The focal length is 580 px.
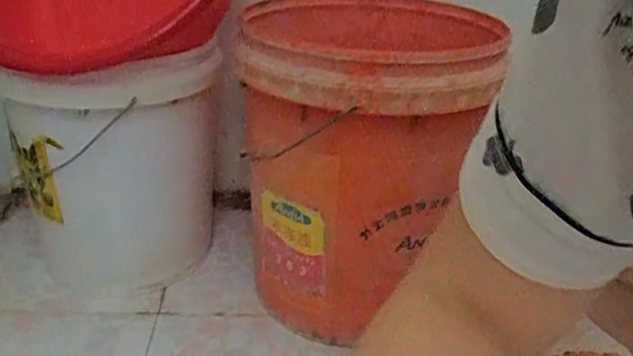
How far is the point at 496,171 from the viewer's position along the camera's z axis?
26.4cm

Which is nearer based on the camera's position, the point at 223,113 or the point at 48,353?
the point at 48,353

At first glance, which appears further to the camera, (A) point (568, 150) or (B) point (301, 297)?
(B) point (301, 297)

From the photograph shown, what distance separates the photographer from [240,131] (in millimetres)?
856

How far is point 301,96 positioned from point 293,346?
323 mm

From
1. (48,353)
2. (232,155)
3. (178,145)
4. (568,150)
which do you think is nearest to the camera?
(568,150)

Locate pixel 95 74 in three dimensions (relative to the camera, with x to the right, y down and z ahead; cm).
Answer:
(-22.4, -10.5, 58.3)

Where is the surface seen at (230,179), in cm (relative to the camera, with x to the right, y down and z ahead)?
(-14.4, 0.2, 97.2)

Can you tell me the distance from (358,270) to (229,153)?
0.351m

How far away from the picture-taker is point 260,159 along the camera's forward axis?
65.2cm

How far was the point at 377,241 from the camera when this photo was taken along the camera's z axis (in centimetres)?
64.1

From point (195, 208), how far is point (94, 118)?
0.995ft

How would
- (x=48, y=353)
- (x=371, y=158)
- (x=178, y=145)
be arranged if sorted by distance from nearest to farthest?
(x=371, y=158) → (x=48, y=353) → (x=178, y=145)

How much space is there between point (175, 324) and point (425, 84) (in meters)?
0.436

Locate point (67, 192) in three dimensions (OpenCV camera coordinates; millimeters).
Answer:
(-314, 19, 725)

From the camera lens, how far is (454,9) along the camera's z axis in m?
0.785

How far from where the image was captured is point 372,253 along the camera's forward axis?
0.648 meters

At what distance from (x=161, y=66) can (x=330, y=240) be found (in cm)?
26.8

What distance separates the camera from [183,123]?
731 mm

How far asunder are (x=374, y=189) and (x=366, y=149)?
2.11 inches

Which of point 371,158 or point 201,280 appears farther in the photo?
point 201,280

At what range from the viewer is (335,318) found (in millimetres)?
695

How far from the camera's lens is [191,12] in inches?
23.23
